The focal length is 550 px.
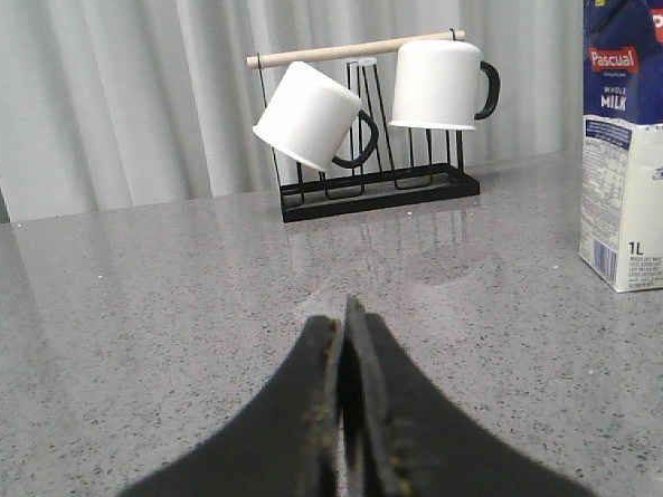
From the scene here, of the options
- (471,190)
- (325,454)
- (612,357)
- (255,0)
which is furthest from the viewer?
(255,0)

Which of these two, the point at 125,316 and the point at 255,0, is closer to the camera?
the point at 125,316

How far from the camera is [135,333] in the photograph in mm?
399

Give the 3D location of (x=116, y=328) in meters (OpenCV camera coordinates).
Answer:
(-0.157, 0.059, 0.410)

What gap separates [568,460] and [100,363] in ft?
0.92

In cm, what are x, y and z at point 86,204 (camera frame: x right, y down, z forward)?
(-34.7, -6.2, 78.7)

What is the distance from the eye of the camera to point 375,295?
406mm

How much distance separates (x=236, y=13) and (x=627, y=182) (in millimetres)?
566

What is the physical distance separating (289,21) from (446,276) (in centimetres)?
46.7

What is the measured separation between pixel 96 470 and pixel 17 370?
14.3 centimetres

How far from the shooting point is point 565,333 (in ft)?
1.06

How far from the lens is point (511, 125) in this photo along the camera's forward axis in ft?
2.57

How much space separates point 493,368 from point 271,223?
1.205ft

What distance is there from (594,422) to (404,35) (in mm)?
608

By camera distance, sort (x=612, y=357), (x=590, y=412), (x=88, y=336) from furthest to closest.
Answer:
(x=88, y=336) → (x=612, y=357) → (x=590, y=412)

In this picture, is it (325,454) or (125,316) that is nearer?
(325,454)

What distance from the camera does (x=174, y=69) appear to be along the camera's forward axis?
74.1 centimetres

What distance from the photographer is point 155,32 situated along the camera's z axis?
723mm

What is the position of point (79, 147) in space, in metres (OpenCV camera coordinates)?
(-0.346, -0.139, 0.761)

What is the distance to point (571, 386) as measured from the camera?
10.89 inches

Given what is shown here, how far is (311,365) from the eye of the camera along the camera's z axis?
8.9 cm

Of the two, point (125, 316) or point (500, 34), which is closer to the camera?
point (125, 316)

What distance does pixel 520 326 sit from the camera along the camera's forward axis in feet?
1.11
